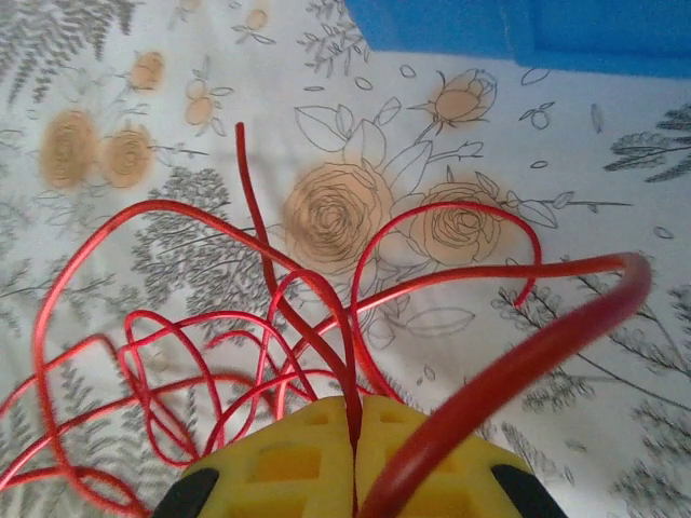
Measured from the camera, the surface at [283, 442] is 7.1 centimeters away.
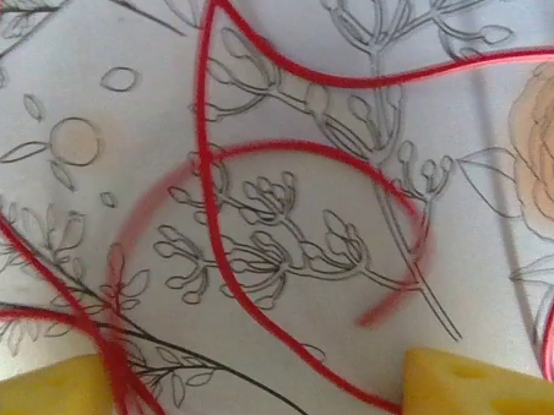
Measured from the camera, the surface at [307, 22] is 8.1 centimeters away.
